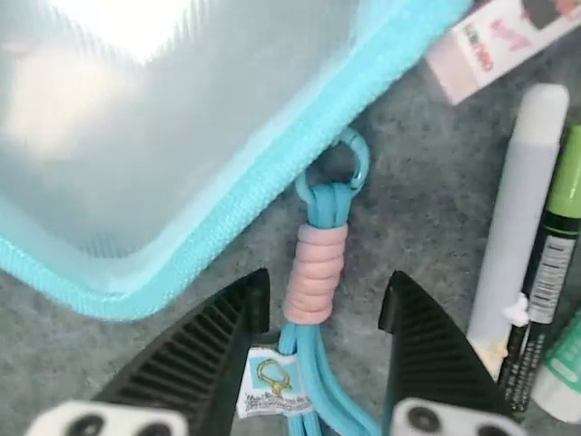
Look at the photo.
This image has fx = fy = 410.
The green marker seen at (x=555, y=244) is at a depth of 4.8 inches.
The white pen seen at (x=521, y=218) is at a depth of 4.8 inches.
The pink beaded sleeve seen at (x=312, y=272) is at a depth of 4.8 inches.
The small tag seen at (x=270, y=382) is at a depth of 5.9 inches.
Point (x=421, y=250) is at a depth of 5.2 inches.
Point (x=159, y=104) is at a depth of 4.5 inches.
